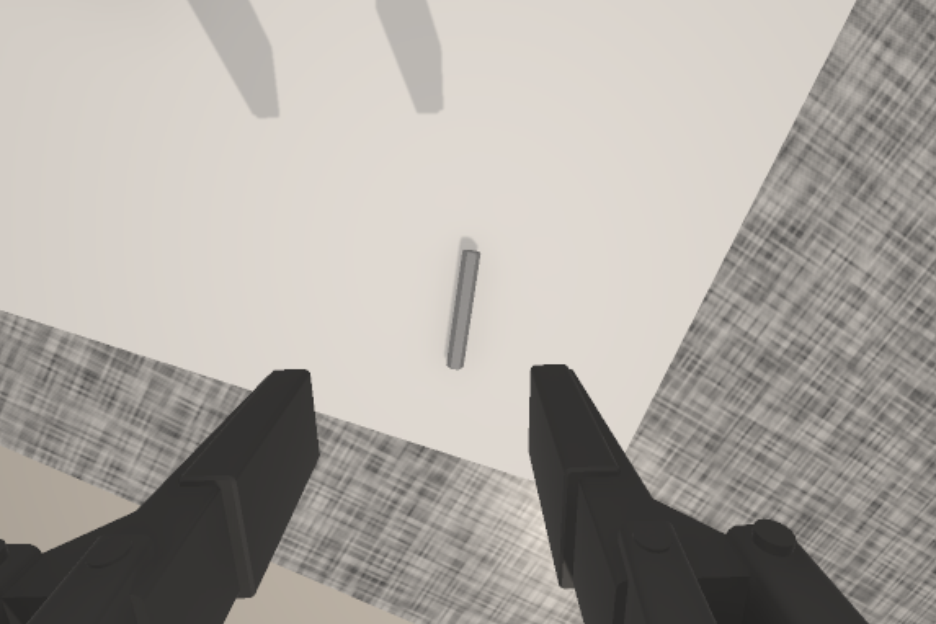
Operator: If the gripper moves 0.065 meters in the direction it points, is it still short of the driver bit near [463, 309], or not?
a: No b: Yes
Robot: b
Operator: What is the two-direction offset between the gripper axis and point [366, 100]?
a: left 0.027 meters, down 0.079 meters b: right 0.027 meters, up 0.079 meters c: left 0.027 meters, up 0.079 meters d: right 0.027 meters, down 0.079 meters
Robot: c
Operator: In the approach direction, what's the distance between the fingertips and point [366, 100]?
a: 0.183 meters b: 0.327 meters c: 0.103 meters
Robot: c
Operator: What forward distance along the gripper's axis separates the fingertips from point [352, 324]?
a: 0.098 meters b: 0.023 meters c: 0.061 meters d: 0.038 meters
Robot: a
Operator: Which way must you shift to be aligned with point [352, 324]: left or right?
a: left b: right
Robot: a
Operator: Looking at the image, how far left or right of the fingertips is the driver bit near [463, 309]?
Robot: right 0.010 meters
